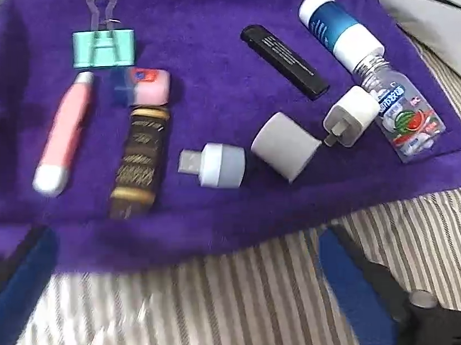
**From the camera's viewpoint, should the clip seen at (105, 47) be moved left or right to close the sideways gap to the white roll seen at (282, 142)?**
right

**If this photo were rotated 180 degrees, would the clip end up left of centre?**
no

